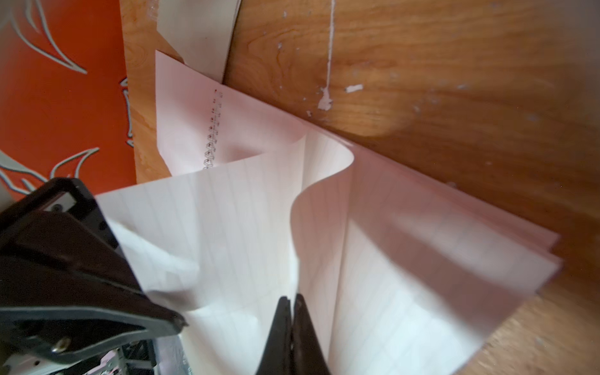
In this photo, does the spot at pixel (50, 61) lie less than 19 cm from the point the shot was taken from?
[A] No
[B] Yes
[A]
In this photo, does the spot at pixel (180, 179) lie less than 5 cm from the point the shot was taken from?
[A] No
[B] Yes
[A]
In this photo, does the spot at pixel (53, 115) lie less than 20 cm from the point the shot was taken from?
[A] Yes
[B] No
[B]
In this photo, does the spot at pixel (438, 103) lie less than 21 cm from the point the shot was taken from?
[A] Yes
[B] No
[A]
